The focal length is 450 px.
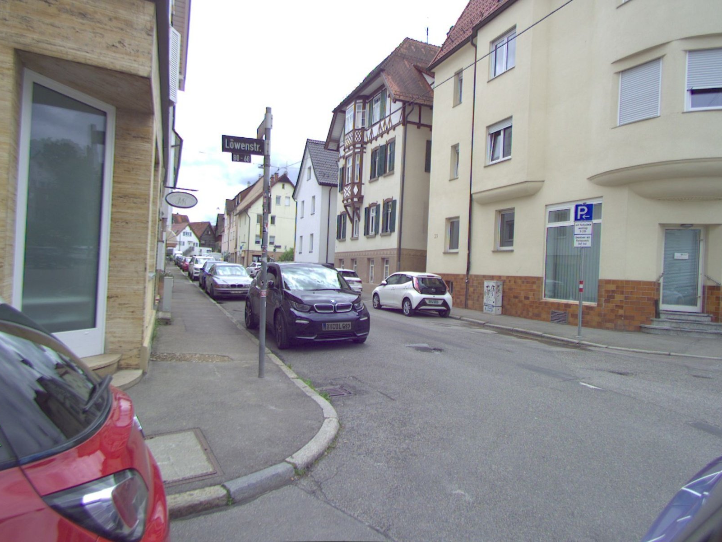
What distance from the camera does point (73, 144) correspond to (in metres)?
4.78

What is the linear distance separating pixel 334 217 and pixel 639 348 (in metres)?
26.8

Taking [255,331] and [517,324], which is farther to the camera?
[517,324]

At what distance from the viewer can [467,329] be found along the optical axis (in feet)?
38.7

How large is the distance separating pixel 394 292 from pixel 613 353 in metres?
7.89

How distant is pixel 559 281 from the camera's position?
14485 millimetres

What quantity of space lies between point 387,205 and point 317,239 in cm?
1109

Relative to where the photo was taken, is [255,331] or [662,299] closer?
[255,331]

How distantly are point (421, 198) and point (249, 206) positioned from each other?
151 feet

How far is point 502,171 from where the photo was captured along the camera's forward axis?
15759 millimetres

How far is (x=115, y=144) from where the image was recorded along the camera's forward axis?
17.2 ft

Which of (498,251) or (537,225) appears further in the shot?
(498,251)

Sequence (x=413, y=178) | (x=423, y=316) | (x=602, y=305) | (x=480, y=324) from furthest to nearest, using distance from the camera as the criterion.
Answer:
1. (x=413, y=178)
2. (x=423, y=316)
3. (x=480, y=324)
4. (x=602, y=305)

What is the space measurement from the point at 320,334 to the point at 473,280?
1085 centimetres

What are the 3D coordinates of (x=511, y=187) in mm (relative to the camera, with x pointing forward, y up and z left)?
(15460, 2740, -5100)

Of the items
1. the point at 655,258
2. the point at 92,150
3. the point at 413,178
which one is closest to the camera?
the point at 92,150

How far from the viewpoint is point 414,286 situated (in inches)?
586

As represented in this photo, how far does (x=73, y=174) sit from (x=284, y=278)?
4582mm

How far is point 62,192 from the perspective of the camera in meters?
4.67

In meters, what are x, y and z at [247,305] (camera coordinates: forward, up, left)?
(10.72, -0.81, 2.74)

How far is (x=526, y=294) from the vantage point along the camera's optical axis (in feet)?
49.5

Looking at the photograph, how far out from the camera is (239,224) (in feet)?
236

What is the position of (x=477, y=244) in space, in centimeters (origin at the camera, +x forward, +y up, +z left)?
(1757, 98, -446)
